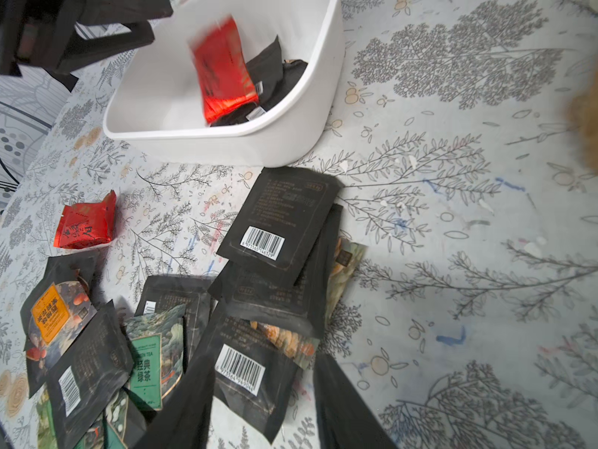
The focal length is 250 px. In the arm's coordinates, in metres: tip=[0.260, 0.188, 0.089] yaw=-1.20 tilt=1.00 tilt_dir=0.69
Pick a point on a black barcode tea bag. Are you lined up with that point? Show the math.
Black barcode tea bag: pixel (242, 373)
Going straight down, the gripper lands at: (319, 365)
Gap right in the image ≈ -0.049 m
Gap up in the image ≈ -0.005 m
Image right, in the arm's axes = (cos(yaw), sin(yaw)) = (cos(-1.20), sin(-1.20)) = (0.362, -0.932)
Image up, in the arm's axes = (-sin(yaw), cos(yaw)) = (0.932, 0.362)
Move = gap right × image right + gap up × image up = -0.049 × (0.362, -0.932) + (-0.005) × (0.932, 0.362) = (-0.022, 0.044) m
Target = tip + move = (0.260, 0.188) + (-0.022, 0.044) = (0.238, 0.232) m
Length of the move = √((-0.022)² + 0.044²) = 0.049 m
Lined up (within 0.02 m)? 0.049 ≥ 0.02, so no
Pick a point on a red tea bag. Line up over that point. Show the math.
Red tea bag: pixel (222, 74)
Going straight down, the gripper lands at: (319, 365)
Gap right in the image ≈ -0.068 m
Gap up in the image ≈ 0.252 m
Image right, in the arm's axes = (cos(yaw), sin(yaw)) = (cos(-1.20), sin(-1.20)) = (0.362, -0.932)
Image up, in the arm's axes = (-sin(yaw), cos(yaw)) = (0.932, 0.362)
Move = gap right × image right + gap up × image up = -0.068 × (0.362, -0.932) + 0.252 × (0.932, 0.362) = (0.210, 0.155) m
Target = tip + move = (0.260, 0.188) + (0.210, 0.155) = (0.470, 0.343) m
Length of the move = √(0.210² + 0.155²) = 0.261 m
Lined up to begin with (within 0.02 m)? 0.261 ≥ 0.02, so no
